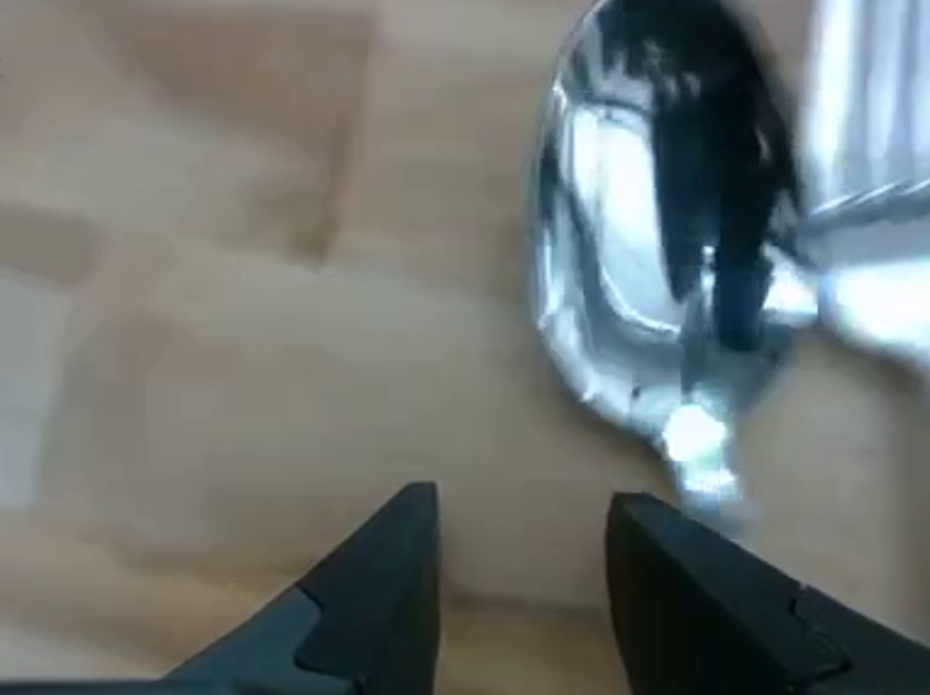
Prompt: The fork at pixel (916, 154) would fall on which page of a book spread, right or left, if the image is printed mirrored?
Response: Left

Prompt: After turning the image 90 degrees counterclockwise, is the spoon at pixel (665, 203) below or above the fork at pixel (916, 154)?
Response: Below

